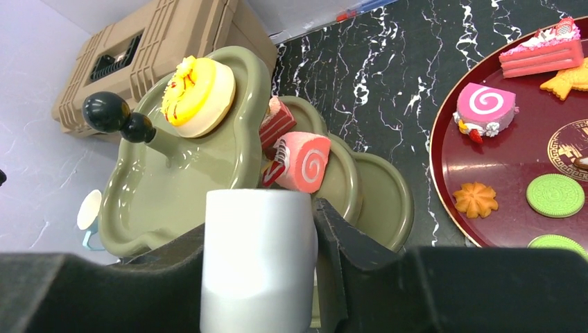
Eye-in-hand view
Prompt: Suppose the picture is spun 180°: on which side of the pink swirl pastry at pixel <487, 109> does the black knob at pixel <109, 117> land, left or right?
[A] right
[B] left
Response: [A] right

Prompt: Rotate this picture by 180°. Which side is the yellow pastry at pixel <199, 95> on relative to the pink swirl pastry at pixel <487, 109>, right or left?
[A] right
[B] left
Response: [A] right

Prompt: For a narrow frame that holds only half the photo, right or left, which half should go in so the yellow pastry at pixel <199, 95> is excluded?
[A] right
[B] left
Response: [A] right

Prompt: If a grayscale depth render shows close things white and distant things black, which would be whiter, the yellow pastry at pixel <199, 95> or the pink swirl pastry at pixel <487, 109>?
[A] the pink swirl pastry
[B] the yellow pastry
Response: [B] the yellow pastry

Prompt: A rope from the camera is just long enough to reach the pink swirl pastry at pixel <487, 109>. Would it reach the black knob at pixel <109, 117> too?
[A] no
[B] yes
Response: [B] yes

